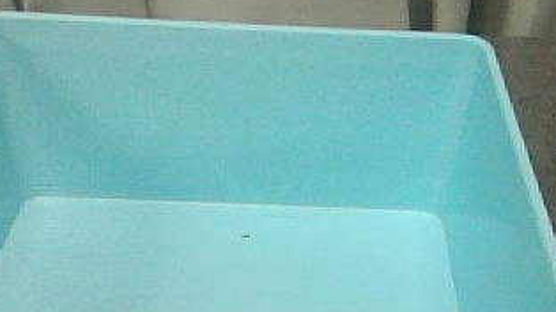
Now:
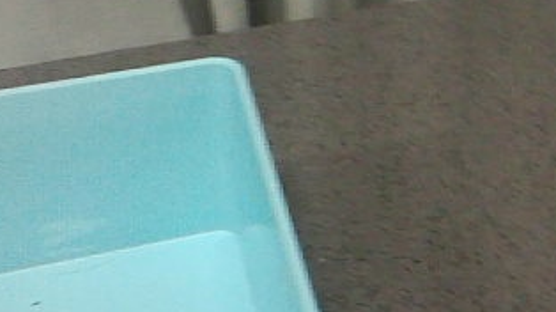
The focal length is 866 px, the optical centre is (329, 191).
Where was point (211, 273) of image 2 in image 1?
[411, 251]
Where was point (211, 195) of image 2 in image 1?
[426, 176]
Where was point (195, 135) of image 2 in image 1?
[429, 111]
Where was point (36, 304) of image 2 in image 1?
[240, 240]
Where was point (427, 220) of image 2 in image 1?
out of view
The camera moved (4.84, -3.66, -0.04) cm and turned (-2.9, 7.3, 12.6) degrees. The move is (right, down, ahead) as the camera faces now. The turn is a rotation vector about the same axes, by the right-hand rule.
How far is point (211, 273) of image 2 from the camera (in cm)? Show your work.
In image 1: (411, 251)
Lens distortion: small
Corrected for the turn = (411, 251) rotated by (2.9, -7.3, -12.6) degrees = (307, 200)
Shift in x = 307 − 211 = 96 px
Pixels from centre = 307 − 329 = -22 px
Depth = (focal length × move right − pixels from centre × move ahead) ÷ shift = (866 × 4.84 − (-22) × (-0.04)) ÷ 96 = (4191.44 − 0.88) ÷ 96 = 4190.56 ÷ 96 = 43.7 cm
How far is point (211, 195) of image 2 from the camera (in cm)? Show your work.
In image 1: (426, 176)
Lens distortion: small
Corrected for the turn = (426, 176) rotated by (2.9, -7.3, -12.6) degrees = (306, 124)
Shift in x = 306 − 211 = 95 px
Pixels from centre = 306 − 329 = -23 px
Depth = (focal length × move right − pixels from centre × move ahead) ÷ shift = (866 × 4.84 − (-23) × (-0.04)) ÷ 95 = (4191.44 − 0.92) ÷ 95 = 4190.52 ÷ 95 = 44.1 cm
